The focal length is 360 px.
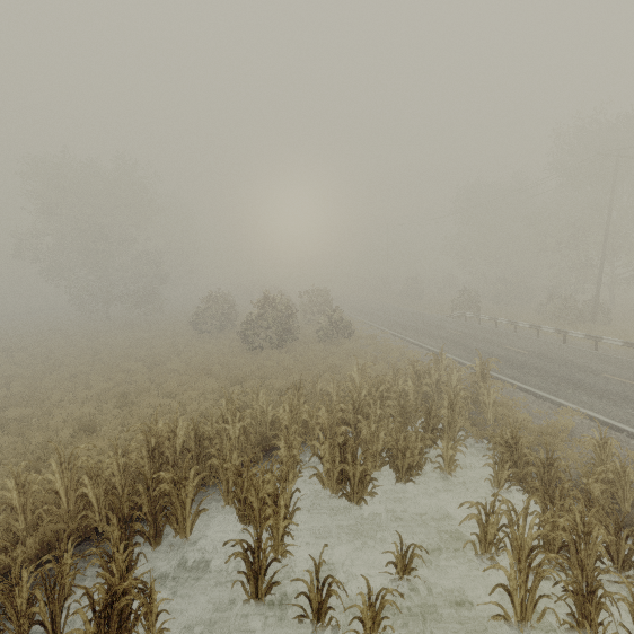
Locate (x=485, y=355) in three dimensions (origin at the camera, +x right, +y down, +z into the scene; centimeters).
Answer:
(881, 203, 1855)

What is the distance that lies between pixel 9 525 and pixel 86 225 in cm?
3422

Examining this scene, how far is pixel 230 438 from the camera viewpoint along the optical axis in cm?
984

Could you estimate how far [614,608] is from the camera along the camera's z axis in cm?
602

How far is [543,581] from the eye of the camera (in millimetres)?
6618

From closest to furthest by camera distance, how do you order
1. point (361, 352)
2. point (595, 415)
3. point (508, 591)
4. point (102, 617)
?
point (102, 617), point (508, 591), point (595, 415), point (361, 352)

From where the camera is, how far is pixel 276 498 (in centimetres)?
727

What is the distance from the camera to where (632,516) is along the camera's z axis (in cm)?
709

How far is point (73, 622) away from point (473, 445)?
9978 millimetres

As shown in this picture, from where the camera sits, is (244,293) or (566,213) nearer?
(566,213)

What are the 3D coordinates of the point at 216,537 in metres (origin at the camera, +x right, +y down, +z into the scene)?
(-2.11, 4.63, 7.72)

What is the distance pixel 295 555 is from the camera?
23.9 ft

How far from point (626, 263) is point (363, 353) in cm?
2411

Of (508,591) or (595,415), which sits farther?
(595,415)

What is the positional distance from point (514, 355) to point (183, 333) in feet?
81.0

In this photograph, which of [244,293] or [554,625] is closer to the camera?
[554,625]

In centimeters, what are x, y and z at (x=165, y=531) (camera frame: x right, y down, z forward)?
(-322, 458, 788)

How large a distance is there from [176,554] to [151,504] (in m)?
1.18

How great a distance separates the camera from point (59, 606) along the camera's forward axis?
17.9 feet

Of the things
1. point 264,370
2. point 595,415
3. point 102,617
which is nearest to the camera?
point 102,617
